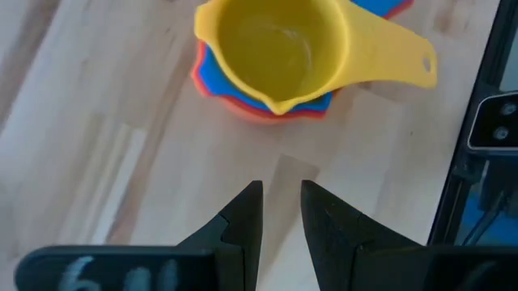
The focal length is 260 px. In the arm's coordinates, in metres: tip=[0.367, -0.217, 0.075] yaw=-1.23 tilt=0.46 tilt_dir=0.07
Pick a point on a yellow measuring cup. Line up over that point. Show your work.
Yellow measuring cup: pixel (297, 48)
Where the gripper would land: (260, 184)
Error right in the picture ≈ 0.019 m
Error up in the picture ≈ 0.087 m
Picture right, in the arm's axes = (cos(yaw), sin(yaw)) = (cos(-1.23), sin(-1.23)) = (0.334, -0.942)
Picture up, in the arm's axes = (-sin(yaw), cos(yaw)) = (0.942, 0.334)
Move = error right * picture right + error up * picture up = 0.019 * (0.334, -0.942) + 0.087 * (0.942, 0.334) = (0.088, 0.011) m
Goal = tip + move = (0.367, -0.217) + (0.088, 0.011) = (0.455, -0.206) m
Length of the move = sqrt(0.088^2 + 0.011^2) = 0.089 m
Already lined up (within 0.02 m)? 0.089 >= 0.02, so no
